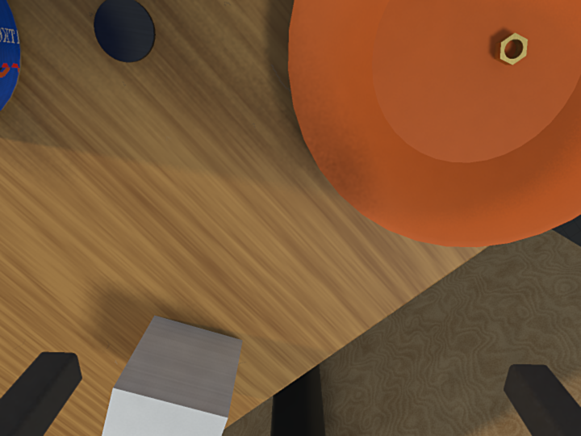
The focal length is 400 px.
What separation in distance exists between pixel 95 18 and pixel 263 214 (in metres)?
0.101

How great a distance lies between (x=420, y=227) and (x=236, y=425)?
0.835 meters

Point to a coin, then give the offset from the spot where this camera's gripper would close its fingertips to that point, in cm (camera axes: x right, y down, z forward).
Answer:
(124, 30), offset (-6.4, -11.2, 5.2)

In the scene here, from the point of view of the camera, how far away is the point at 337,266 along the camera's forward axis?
189 millimetres

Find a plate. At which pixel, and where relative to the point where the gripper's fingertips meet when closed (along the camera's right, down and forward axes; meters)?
[443, 113], offset (0.062, -0.082, 0.060)

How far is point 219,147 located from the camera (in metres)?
0.170

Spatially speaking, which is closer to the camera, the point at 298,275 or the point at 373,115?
the point at 373,115

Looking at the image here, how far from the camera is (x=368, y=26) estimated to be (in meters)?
0.148

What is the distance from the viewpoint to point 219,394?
0.168 metres

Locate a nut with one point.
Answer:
[519, 48]

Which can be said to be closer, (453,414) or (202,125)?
(202,125)

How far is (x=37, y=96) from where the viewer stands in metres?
0.164

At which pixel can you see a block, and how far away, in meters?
(175, 383), 0.165 meters

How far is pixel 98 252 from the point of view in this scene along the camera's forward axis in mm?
188

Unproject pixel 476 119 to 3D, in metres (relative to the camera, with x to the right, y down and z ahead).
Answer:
(0.076, -0.040, 0.162)

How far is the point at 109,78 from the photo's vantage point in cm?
16.1

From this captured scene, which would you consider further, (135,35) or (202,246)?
(202,246)

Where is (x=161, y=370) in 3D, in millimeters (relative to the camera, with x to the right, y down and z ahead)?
(-55, 65, 169)

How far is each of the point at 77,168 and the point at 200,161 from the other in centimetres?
5.5

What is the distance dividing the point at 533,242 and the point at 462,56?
0.605 m

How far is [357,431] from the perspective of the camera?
61.0 centimetres
